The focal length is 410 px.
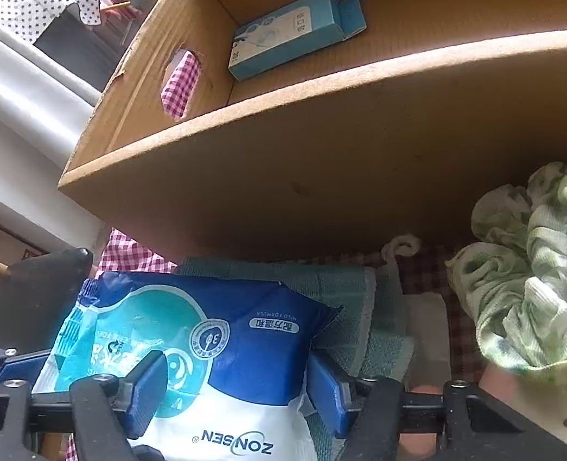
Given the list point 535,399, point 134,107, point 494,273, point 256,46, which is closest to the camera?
point 535,399

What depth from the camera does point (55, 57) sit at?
3.634ft

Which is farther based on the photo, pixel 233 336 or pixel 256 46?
pixel 256 46

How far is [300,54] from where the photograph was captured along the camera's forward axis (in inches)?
13.08

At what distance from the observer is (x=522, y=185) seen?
14.2 cm

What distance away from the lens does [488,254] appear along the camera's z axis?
0.121 m

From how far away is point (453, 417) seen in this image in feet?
0.260

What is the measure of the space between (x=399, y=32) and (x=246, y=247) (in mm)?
218

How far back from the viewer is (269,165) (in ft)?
0.537

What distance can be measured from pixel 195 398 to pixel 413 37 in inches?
11.63

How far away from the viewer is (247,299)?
0.167 m

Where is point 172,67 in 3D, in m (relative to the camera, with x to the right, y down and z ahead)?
(-0.084, -0.130, 0.295)

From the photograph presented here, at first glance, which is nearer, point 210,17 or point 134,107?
point 134,107

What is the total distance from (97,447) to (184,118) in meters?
0.273

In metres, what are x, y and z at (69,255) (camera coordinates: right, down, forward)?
(-0.284, 0.030, 0.488)

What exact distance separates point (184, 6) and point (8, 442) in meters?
0.355

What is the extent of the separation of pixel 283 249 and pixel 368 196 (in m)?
0.072

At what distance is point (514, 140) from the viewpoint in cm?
12.4

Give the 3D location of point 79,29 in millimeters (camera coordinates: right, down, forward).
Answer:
(-710, -750, 1205)

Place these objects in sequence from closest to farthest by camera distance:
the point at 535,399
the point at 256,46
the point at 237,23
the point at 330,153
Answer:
1. the point at 535,399
2. the point at 330,153
3. the point at 256,46
4. the point at 237,23

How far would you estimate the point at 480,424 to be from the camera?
0.082 metres

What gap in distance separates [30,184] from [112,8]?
1.096 meters

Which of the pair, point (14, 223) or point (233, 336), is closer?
point (233, 336)
